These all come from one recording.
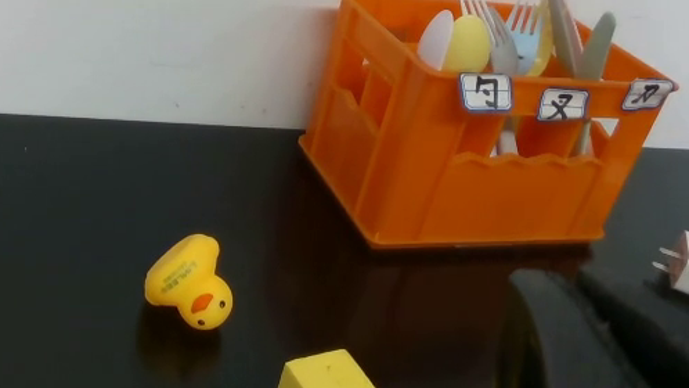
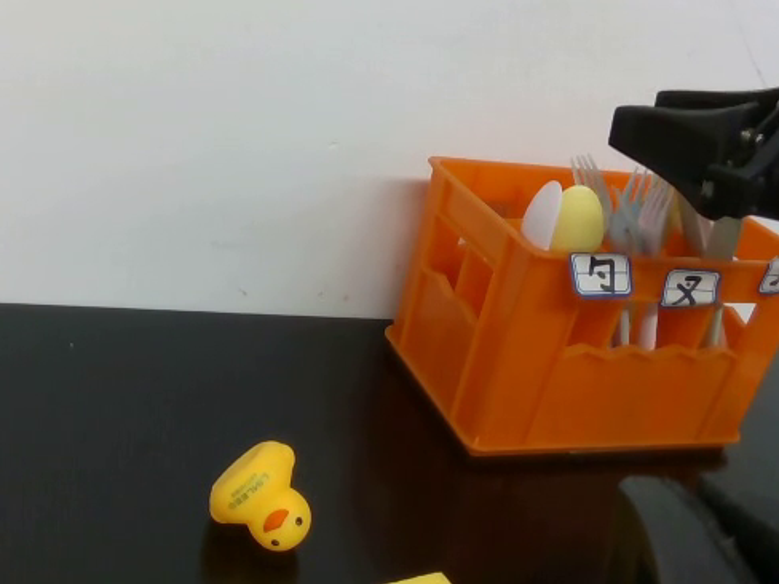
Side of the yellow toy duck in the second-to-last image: left.
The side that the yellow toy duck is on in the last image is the left.
